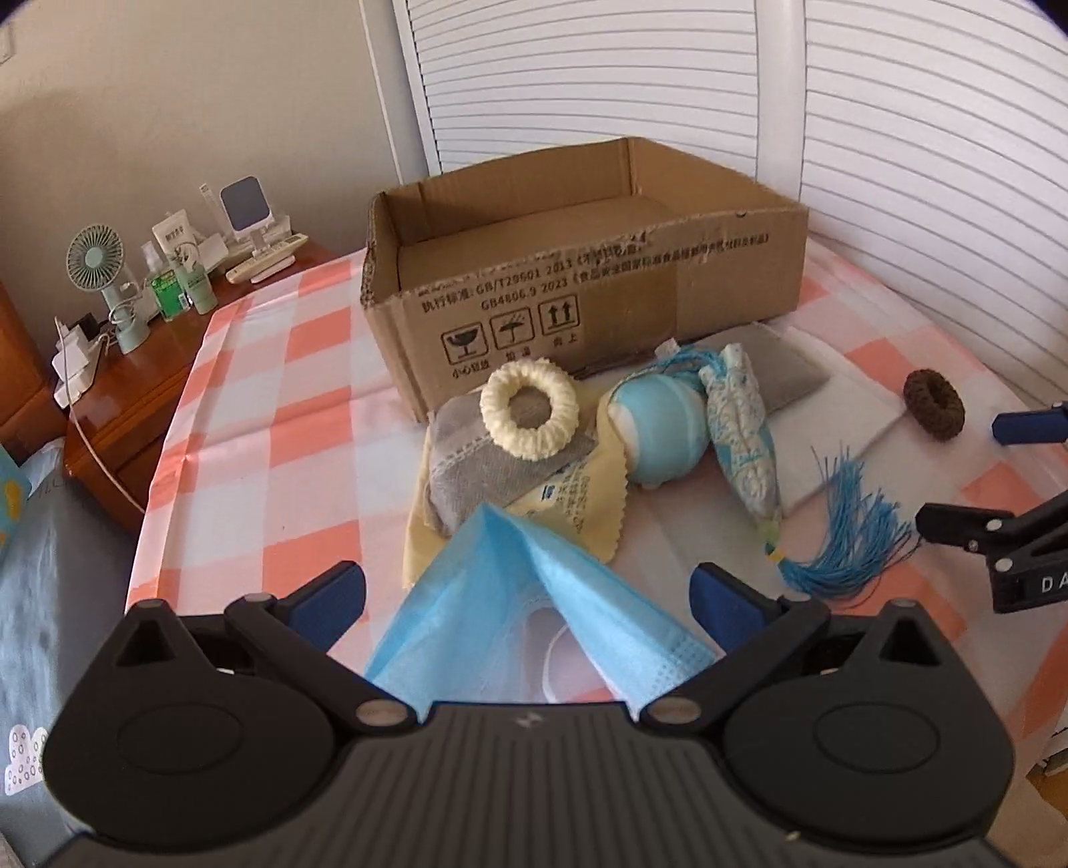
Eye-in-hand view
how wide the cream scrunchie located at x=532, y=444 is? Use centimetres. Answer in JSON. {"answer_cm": 4.1}
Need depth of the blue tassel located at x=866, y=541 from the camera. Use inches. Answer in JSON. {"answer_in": 6.9}
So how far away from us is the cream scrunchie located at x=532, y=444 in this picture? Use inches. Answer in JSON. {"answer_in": 8.0}
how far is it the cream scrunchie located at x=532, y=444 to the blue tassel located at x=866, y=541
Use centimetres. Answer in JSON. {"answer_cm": 15.3}
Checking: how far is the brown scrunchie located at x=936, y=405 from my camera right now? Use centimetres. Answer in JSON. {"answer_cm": 19.4}
